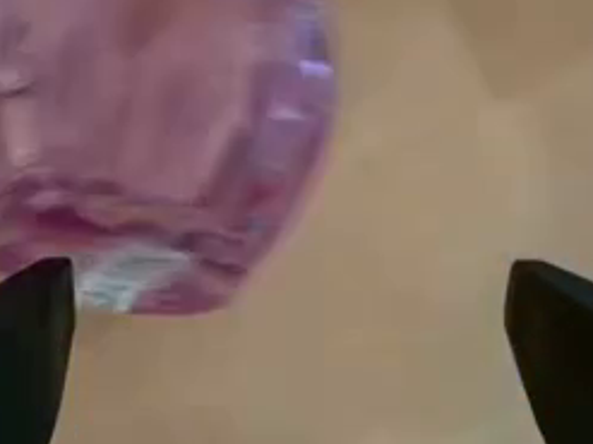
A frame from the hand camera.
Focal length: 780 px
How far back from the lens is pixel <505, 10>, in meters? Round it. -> 0.21
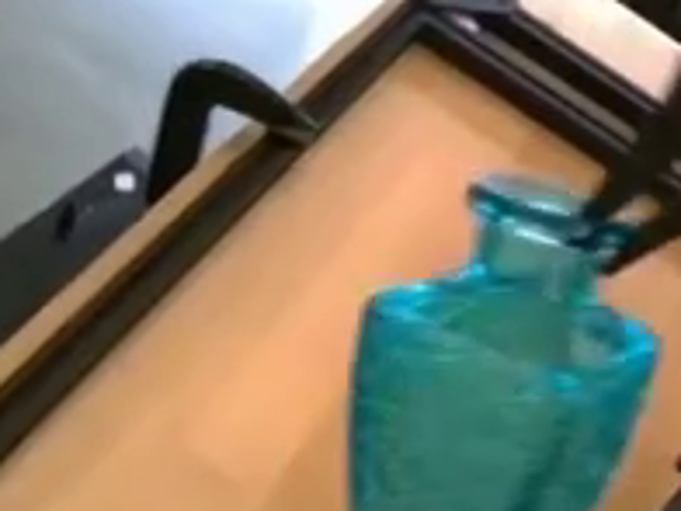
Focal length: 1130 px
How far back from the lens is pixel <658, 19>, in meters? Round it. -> 2.11
